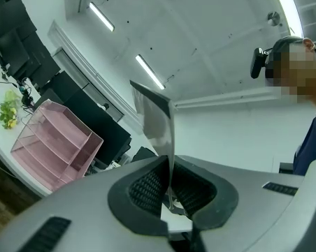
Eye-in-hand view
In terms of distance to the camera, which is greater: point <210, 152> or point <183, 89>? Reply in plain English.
Point <183, 89>.
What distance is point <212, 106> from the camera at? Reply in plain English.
That's 8.2ft.
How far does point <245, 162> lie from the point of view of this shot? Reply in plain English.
That's 4.5ft.
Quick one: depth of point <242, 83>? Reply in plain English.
Approximately 5.8ft.
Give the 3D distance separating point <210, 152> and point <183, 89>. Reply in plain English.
6.5ft or so.
